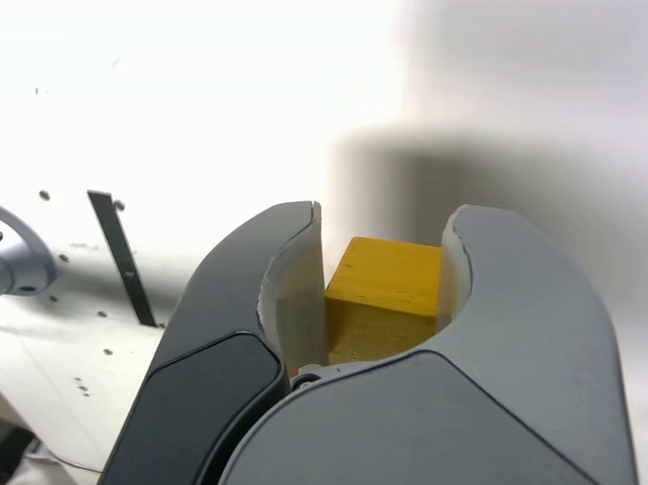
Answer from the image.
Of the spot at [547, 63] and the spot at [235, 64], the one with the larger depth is the spot at [235, 64].
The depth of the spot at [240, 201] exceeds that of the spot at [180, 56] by 5 centimeters.
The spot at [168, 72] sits 22 centimeters from the camera.
